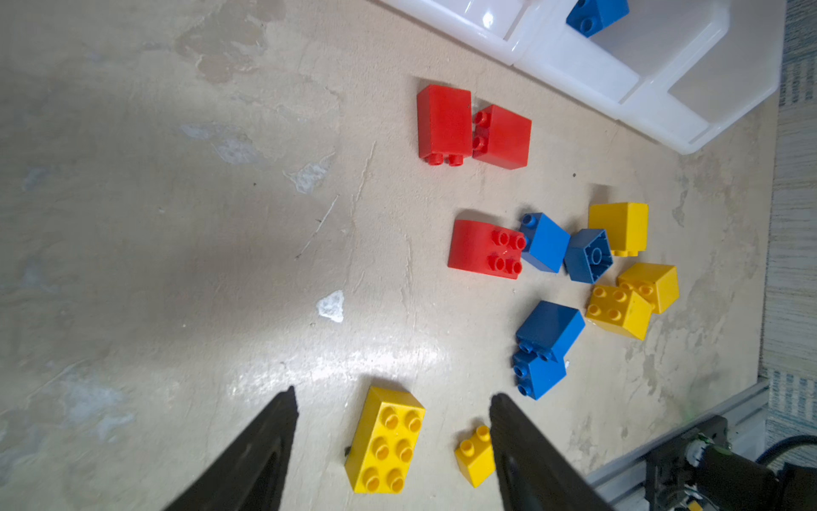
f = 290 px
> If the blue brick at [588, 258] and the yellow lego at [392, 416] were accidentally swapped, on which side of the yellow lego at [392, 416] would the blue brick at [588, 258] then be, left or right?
left
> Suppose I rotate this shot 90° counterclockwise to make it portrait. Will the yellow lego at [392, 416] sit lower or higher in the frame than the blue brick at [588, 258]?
lower
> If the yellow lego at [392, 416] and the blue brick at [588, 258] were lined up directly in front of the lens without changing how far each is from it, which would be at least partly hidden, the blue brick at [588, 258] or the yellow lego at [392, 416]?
the blue brick
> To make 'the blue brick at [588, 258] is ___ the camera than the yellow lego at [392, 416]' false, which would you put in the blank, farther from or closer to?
closer to
